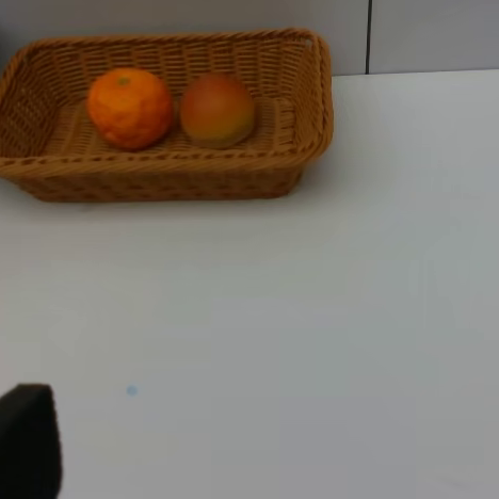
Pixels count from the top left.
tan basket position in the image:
<153, 179>
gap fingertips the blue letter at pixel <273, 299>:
Not in view.
